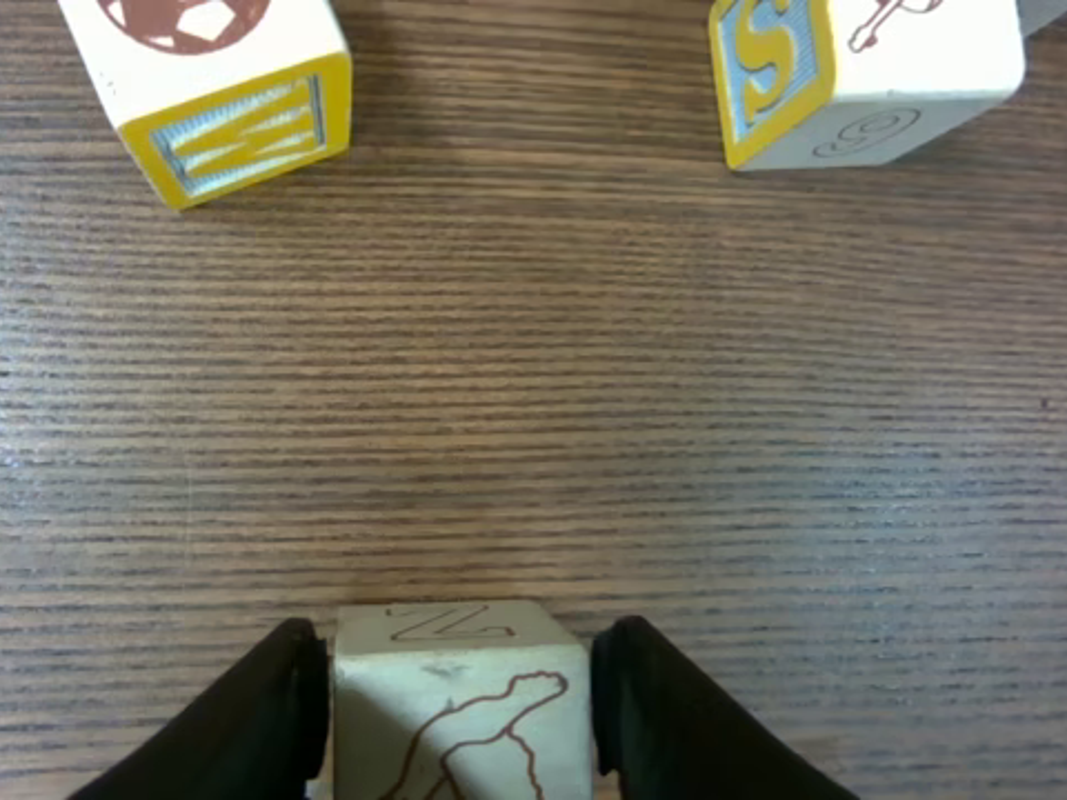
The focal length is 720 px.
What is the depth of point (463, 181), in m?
0.12
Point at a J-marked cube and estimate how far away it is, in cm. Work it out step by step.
Location: (461, 674)
Opposite edges: (334, 700), (587, 700)
Apparent size = 587 − 334 = 253 px
True size ≈ 3.0 cm
Distance from the camera = focal length × true size ÷ apparent size = 720 × 3.0 ÷ 253 = 8.5 cm
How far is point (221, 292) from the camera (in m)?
0.11
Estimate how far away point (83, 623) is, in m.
0.10
